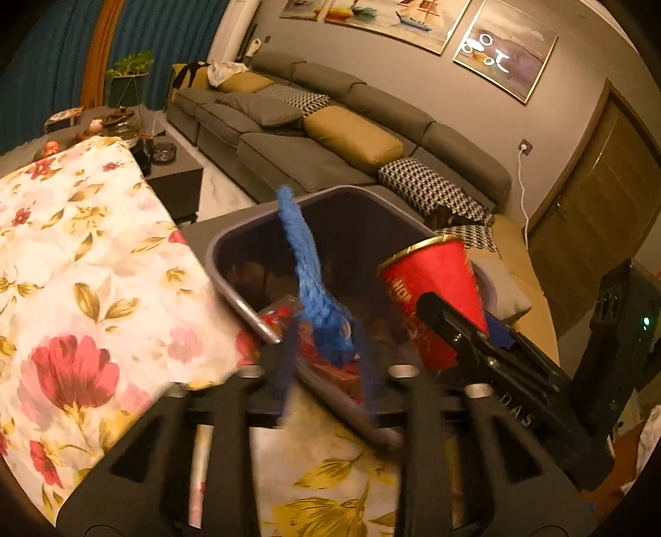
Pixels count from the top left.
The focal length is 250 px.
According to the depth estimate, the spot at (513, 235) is 108.1 cm from the camera.
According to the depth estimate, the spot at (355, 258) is 35.4 cm from the camera.
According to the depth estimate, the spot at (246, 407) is 6.3 cm from the camera.
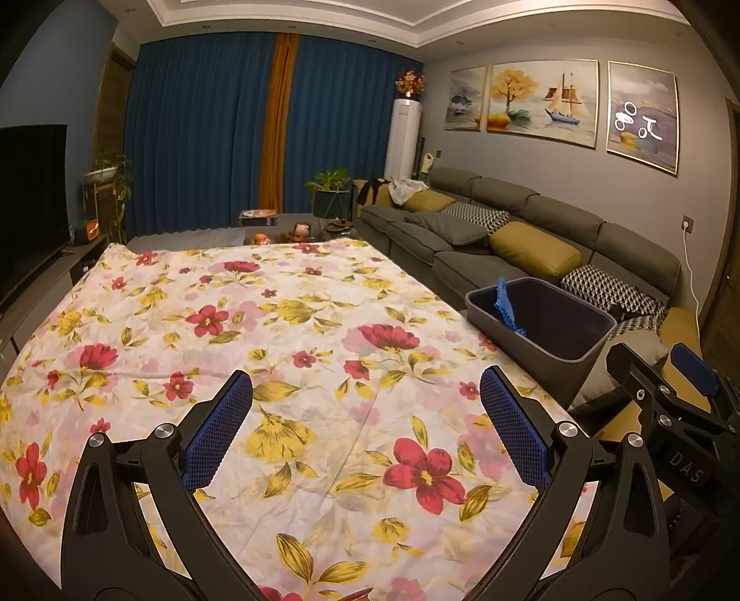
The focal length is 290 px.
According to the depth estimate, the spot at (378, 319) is 43.4 cm from the camera.
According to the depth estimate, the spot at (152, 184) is 228.4 cm from the camera.
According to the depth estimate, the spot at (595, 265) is 136.3 cm from the camera.
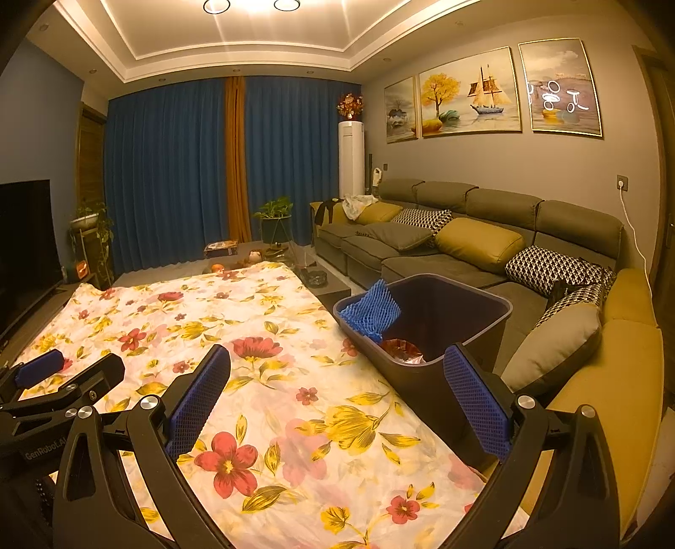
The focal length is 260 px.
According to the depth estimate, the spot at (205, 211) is 291.8 cm from the camera.
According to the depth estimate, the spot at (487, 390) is 7.2 cm from the camera.
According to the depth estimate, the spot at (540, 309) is 93.9 cm from the camera.
